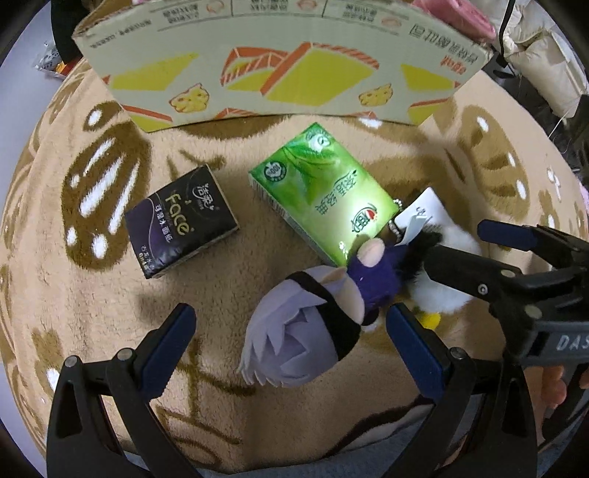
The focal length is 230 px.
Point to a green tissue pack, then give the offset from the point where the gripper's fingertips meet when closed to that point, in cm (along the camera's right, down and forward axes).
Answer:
(324,191), offset (1.8, -6.0, -1.5)

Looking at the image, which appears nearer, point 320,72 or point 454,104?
point 320,72

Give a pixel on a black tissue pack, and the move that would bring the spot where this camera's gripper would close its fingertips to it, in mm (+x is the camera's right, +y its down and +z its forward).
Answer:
(180, 220), offset (-61, -46, -15)

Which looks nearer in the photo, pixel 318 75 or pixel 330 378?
pixel 318 75

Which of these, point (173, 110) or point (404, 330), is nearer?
point (404, 330)

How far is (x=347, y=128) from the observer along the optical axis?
15.8cm

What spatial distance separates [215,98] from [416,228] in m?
0.144

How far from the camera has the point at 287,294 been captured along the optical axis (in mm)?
94

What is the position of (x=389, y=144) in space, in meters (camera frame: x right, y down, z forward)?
(0.080, -0.078, 0.160)

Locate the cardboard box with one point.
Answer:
(279,62)

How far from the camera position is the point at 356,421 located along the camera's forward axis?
133mm

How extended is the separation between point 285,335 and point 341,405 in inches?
4.30

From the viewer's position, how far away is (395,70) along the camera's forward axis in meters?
0.100

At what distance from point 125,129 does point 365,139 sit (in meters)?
0.198

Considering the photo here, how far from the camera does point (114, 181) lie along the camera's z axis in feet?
0.439

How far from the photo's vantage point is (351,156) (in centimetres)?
12.2

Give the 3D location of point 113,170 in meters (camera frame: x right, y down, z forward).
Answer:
(-0.141, -0.055, 0.133)

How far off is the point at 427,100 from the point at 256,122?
13.4 cm

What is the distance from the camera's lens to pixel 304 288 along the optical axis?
9.2cm

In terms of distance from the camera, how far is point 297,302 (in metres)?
0.088
